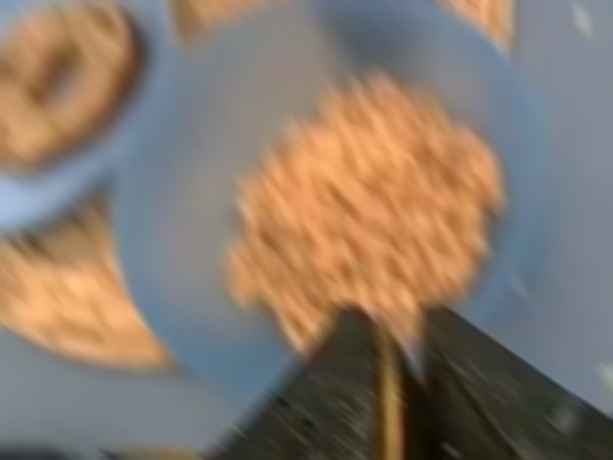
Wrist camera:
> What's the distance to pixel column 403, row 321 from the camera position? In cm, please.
28.2 cm
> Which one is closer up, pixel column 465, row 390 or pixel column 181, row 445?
Pixel column 465, row 390
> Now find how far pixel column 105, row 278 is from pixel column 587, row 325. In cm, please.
23.3 cm
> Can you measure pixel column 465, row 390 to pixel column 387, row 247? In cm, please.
21.7 cm
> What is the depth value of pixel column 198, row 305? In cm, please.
30.8 cm
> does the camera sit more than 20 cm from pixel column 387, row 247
Yes
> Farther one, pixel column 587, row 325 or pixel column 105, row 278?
Pixel column 105, row 278
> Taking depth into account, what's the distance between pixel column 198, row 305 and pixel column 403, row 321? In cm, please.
8.8 cm
